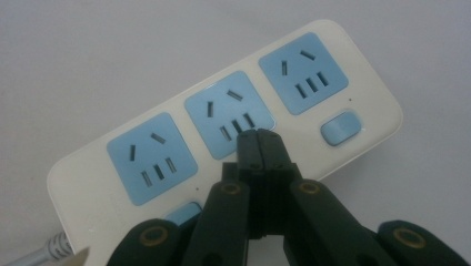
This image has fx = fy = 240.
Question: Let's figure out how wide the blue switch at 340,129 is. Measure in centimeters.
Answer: 1.1 cm

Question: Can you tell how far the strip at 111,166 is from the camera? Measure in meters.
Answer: 0.112 m

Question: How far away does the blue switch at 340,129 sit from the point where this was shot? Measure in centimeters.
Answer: 11.2 cm

